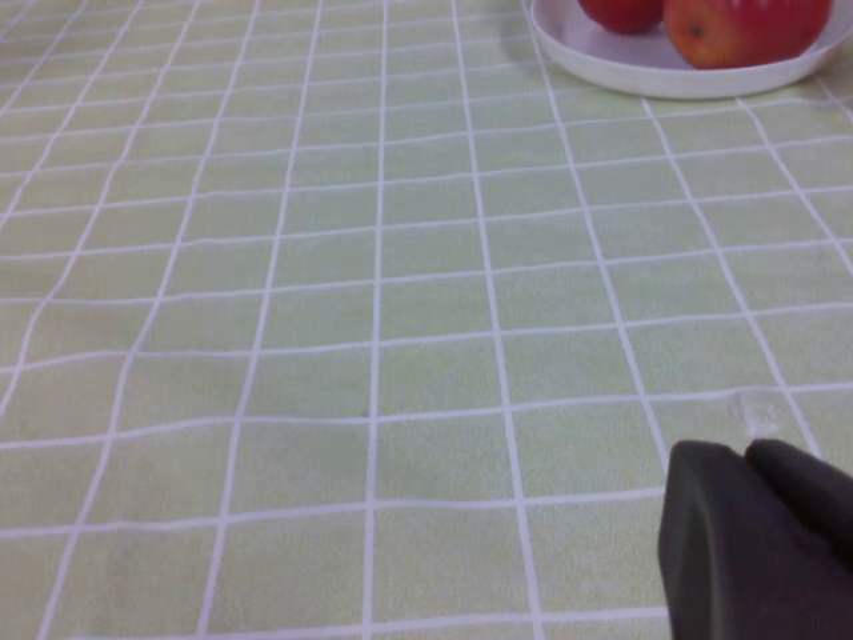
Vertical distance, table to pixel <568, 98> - 0 centimetres.
